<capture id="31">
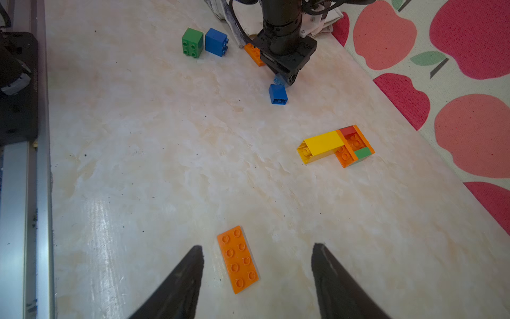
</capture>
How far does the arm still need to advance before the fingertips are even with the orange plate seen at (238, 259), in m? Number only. 0.083
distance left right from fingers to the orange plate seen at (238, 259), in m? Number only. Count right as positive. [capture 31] -0.024
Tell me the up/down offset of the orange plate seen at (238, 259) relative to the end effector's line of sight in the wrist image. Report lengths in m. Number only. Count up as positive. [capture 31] -0.123
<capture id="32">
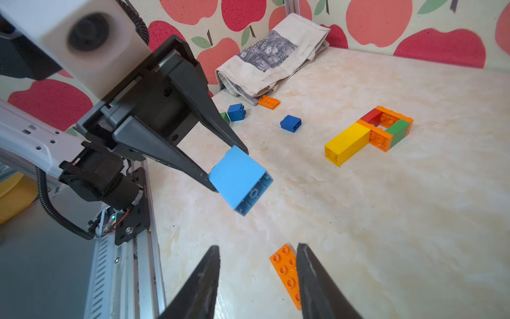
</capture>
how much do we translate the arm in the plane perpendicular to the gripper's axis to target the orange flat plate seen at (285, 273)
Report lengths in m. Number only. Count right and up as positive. [+0.037, -0.150]
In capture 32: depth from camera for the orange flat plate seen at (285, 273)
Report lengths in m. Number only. 0.236
